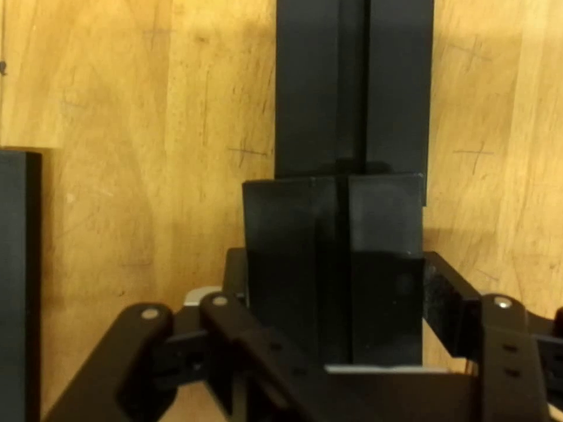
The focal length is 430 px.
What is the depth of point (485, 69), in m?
0.188
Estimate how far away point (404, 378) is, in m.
0.092
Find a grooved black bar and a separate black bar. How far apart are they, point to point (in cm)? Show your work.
Grooved black bar: at (402, 78), depth: about 15.7 cm
Separate black bar: at (3, 172), depth: about 18.4 cm
Offset across the image: about 16.4 cm
Depth offset = 18.4 - 15.7 = 2.7 cm
Distance = sqrt(offset across the image^2 + depth offset^2) = sqrt(16.4^2 + 2.7^2) = 16.6 cm
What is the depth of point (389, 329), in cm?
15.4
